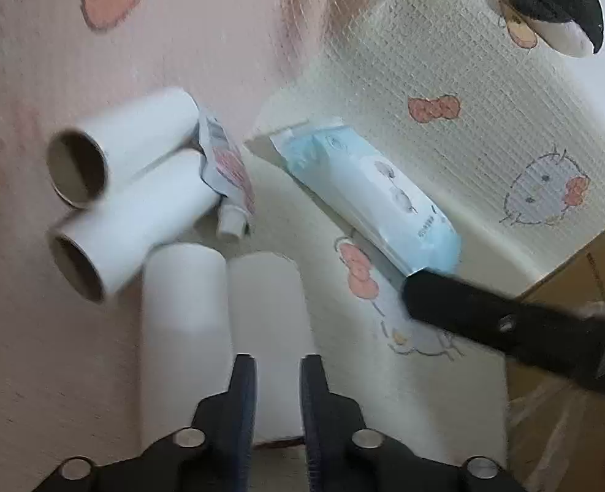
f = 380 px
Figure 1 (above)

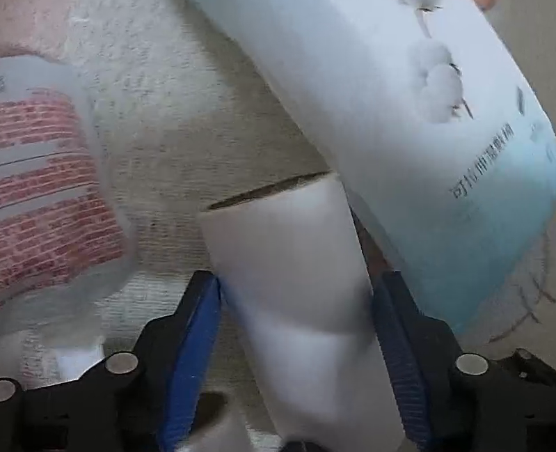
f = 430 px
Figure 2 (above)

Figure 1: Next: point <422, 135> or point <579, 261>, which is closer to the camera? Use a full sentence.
In the comparison between point <422, 135> and point <579, 261>, the closer to the camera is point <579, 261>.
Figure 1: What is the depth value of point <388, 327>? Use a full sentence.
Point <388, 327> has a depth from the camera of 11.1 in.
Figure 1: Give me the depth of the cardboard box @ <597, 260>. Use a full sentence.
The cardboard box @ <597, 260> appears at a camera distance of 10.4 in.
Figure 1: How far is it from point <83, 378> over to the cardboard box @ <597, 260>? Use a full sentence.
Measured point to point, point <83, 378> and the cardboard box @ <597, 260> are 15.6 in apart.
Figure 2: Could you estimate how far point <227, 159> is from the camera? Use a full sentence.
The estimated depth of point <227, 159> from the camera is 5.1 in.
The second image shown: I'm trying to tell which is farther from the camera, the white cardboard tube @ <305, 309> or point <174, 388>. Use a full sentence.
Between the white cardboard tube @ <305, 309> and point <174, 388>, the more distant from the lens is the white cardboard tube @ <305, 309>.
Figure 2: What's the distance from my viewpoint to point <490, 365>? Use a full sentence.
The depth of point <490, 365> is 2.9 in.
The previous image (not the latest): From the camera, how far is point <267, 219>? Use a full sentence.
Measured from the camera, point <267, 219> is 11.1 in away.
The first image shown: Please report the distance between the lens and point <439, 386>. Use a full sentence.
The camera is separated from point <439, 386> by 10.7 in.
